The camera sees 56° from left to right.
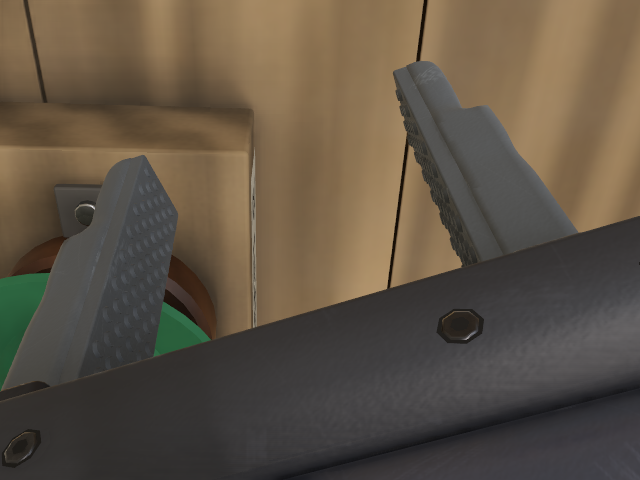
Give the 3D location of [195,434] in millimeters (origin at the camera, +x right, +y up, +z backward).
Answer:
(-13, -20, -62)

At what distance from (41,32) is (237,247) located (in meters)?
0.12

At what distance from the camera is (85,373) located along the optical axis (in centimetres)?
9.7

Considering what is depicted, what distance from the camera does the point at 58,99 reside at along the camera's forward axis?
0.26 metres

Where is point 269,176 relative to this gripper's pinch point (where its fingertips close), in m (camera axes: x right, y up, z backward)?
(-0.013, 0.006, -0.131)

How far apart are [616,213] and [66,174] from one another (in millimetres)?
256

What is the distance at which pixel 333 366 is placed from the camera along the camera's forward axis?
0.06 meters

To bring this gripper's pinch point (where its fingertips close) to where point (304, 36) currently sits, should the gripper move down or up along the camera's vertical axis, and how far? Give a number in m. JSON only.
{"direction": "up", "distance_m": 0.061}

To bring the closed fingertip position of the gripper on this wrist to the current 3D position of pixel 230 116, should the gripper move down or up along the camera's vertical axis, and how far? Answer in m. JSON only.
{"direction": "up", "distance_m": 0.028}

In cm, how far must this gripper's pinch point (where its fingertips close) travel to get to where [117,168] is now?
4.0

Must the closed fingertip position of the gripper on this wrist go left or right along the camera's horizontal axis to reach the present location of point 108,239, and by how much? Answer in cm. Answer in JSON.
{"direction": "left", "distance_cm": 3.3}

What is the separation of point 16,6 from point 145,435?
0.767 feet

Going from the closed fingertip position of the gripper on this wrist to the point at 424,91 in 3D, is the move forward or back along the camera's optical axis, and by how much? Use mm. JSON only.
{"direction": "back", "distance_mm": 24}

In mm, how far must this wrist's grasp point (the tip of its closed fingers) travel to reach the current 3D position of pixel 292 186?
134

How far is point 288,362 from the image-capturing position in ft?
0.21

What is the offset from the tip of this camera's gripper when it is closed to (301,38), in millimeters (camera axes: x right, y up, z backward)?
(3, 60, -99)

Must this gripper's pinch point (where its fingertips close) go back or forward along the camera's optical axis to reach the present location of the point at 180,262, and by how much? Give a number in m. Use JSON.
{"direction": "forward", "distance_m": 0.093}

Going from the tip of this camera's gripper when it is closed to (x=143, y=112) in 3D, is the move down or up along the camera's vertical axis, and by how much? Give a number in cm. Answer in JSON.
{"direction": "up", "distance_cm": 3.0}

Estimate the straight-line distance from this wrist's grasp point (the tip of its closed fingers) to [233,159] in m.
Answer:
0.07

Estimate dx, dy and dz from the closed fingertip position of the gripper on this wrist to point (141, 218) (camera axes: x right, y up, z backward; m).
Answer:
(-0.030, -0.019, 0.016)
